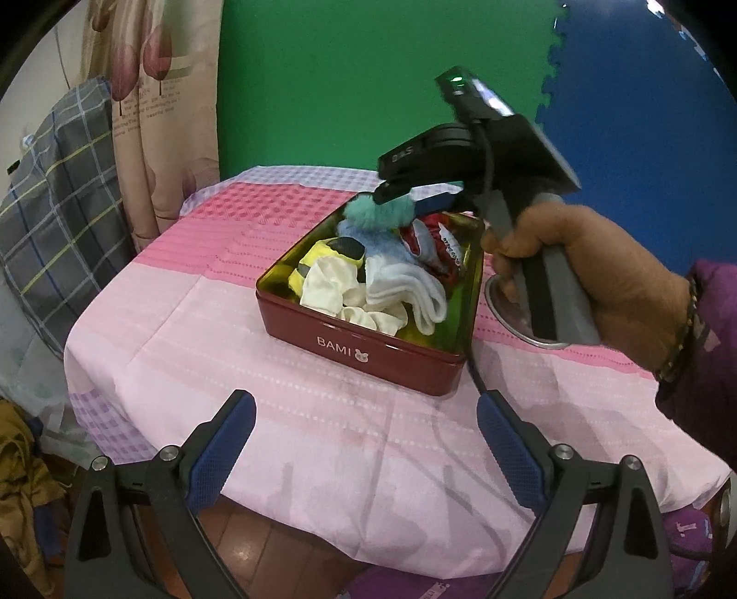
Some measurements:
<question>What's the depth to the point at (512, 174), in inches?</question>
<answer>That's 5.5 inches.</answer>
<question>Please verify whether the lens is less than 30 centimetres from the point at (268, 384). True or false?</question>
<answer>true</answer>
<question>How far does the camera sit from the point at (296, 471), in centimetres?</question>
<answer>I'd estimate 16.3 centimetres.</answer>
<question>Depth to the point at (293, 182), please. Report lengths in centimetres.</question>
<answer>Somewhere near 51.7 centimetres.</answer>
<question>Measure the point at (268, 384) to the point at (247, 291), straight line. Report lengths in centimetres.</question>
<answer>Somewhere around 12.0 centimetres.</answer>
